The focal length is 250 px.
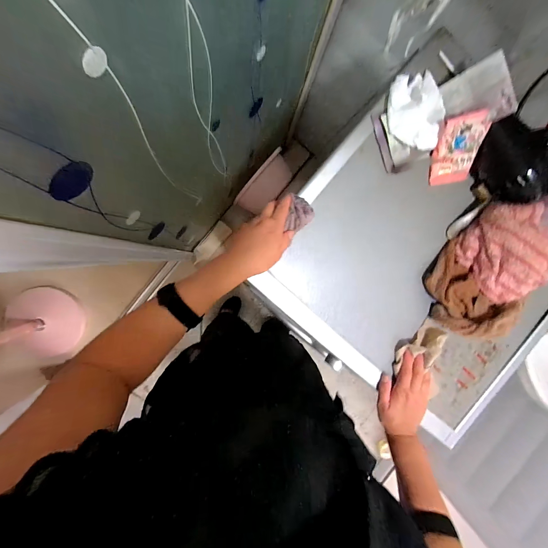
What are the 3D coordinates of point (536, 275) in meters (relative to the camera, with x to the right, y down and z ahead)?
(0.434, 0.002, 0.422)

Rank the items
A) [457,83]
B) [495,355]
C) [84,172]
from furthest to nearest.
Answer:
[495,355], [457,83], [84,172]

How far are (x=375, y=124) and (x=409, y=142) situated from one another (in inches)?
2.59

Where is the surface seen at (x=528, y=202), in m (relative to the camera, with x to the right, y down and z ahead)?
(0.415, -0.117, 0.416)

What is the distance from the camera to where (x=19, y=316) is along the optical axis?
1.08m

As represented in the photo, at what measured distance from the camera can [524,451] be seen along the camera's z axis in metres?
0.85

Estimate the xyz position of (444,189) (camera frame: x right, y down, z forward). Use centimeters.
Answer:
(31.1, -15.4, 46.4)

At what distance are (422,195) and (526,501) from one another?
1.12 metres

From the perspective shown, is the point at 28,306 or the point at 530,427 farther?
the point at 28,306

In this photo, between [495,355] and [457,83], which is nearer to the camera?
[457,83]

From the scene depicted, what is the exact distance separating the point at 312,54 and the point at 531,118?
1.783 feet

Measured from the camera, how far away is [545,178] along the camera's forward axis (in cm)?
40.3

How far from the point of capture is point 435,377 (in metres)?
0.51

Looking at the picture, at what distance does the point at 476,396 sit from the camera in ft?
1.71

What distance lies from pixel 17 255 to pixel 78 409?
0.69 metres

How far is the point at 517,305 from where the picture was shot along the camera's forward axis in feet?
1.46

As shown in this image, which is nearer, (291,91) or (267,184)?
(291,91)

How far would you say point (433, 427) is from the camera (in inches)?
20.89

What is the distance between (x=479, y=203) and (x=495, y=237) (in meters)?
0.08

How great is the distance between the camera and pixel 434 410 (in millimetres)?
530

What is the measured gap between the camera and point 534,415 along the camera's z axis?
0.82 m

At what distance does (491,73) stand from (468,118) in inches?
2.49

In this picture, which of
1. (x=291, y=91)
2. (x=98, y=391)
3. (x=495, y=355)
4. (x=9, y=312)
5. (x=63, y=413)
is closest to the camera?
(x=63, y=413)
